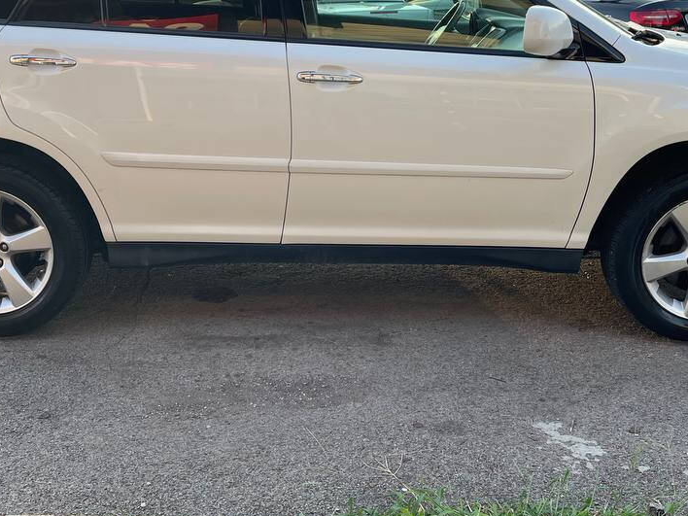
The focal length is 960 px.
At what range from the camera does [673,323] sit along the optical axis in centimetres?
413

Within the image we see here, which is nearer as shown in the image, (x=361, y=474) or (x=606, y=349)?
(x=361, y=474)

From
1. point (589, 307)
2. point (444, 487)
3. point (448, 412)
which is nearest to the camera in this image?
point (444, 487)

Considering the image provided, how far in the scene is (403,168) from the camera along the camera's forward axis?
12.8 ft

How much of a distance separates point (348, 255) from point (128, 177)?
3.20ft

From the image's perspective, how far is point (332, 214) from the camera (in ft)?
13.1

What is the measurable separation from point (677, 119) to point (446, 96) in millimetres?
950

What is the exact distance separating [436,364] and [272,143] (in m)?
1.13

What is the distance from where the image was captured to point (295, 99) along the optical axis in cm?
383

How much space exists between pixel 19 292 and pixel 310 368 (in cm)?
129

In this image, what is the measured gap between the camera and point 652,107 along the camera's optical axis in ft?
12.7

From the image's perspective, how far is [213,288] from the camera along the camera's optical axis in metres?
4.86

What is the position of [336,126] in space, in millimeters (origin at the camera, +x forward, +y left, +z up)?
(3864, 30, 535)

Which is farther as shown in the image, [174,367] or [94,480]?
[174,367]

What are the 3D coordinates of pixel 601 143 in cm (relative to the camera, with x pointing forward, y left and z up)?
(391, -105, 47)

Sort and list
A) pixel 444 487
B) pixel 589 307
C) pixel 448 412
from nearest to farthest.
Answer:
1. pixel 444 487
2. pixel 448 412
3. pixel 589 307

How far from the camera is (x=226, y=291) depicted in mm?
4823

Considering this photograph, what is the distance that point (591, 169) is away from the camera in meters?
3.95

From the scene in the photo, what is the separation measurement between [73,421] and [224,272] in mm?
1765

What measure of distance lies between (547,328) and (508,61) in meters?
1.25

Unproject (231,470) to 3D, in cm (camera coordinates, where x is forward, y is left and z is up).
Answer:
(314, 36, -69)

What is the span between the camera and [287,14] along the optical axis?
3867mm
